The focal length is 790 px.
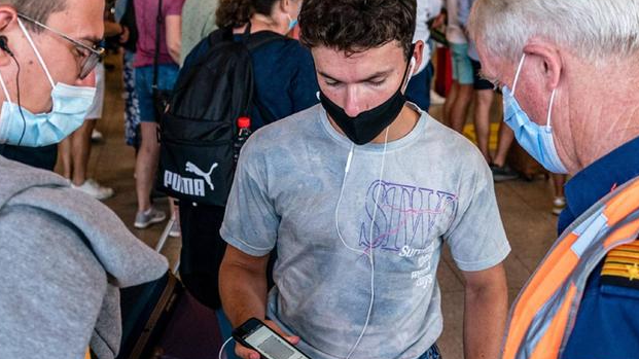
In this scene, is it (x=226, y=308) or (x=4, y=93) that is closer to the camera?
(x=4, y=93)

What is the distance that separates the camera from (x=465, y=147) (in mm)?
1922

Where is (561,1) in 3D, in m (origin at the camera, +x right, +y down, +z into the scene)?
(0.36, -0.27, 1.24)

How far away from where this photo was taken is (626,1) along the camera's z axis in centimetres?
123

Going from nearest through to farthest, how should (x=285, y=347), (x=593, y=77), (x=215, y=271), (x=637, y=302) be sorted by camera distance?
(x=637, y=302) < (x=593, y=77) < (x=285, y=347) < (x=215, y=271)

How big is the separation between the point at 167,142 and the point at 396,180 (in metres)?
1.26

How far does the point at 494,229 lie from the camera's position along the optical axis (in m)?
1.94

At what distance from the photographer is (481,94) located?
592 centimetres

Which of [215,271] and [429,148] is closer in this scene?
[429,148]

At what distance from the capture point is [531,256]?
191 inches

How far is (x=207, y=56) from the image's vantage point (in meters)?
2.94

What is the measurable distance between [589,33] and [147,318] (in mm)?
2425

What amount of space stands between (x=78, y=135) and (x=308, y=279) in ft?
12.2

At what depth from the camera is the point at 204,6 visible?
4.52 metres

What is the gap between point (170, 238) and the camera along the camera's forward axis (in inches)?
192

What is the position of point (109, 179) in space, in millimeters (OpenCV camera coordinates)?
(-1618, 2, 5969)

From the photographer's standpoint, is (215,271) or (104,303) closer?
(104,303)

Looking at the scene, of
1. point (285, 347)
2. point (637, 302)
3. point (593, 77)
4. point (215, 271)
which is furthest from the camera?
point (215, 271)

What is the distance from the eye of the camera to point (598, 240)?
3.63ft

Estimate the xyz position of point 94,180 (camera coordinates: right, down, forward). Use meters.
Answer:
(-1.70, 0.01, 5.83)

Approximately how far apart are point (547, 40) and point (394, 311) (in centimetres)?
82

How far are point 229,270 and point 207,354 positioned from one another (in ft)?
4.64

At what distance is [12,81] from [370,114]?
0.90 meters
